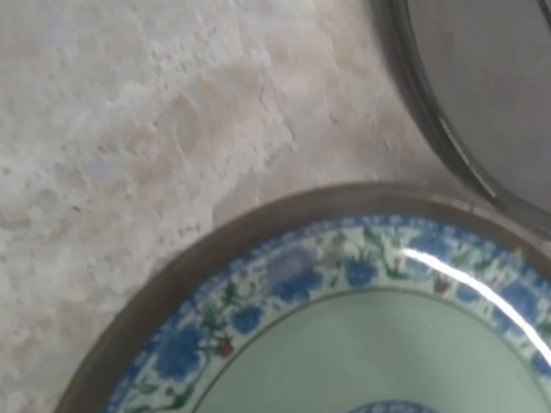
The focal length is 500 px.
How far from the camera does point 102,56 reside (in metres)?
0.129

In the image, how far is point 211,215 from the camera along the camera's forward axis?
0.128 m

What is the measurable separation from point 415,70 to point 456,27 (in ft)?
0.173

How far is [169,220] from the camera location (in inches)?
4.84

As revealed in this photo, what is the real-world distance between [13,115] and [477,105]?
14.9cm

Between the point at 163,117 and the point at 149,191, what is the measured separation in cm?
1.8

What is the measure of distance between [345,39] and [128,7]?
6.4 centimetres

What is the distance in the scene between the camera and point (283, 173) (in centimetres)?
14.2

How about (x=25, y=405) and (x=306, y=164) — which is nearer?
(x=25, y=405)

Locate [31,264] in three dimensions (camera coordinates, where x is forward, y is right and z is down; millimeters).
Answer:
(108, -47, 12)

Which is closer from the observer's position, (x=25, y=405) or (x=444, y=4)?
(x=25, y=405)

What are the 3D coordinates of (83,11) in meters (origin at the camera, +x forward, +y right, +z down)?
(0.130, -0.040, -0.038)

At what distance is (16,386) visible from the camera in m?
0.099

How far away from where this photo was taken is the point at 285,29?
0.514ft

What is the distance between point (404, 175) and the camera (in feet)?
0.535

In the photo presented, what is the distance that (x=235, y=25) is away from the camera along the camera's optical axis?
14.9 cm
